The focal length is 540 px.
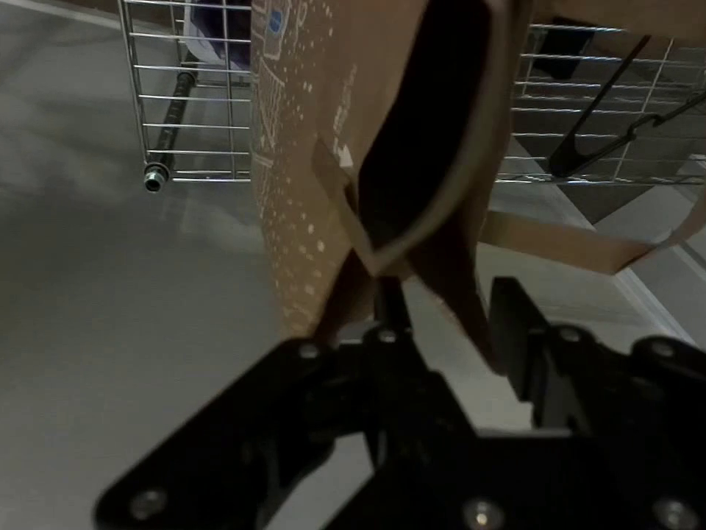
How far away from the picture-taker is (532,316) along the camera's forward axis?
14.1cm

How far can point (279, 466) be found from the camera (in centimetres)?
10.9

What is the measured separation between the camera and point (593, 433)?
89 mm

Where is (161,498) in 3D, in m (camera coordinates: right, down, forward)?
(-0.028, 0.034, 0.080)

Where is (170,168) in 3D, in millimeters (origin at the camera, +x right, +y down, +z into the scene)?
(-216, -114, 642)

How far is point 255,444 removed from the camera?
94mm

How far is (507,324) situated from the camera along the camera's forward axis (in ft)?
0.50

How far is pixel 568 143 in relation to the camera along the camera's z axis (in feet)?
2.23

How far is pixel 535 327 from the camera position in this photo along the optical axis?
13.6 cm

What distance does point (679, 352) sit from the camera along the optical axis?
4.69 inches

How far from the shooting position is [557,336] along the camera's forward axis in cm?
12.9
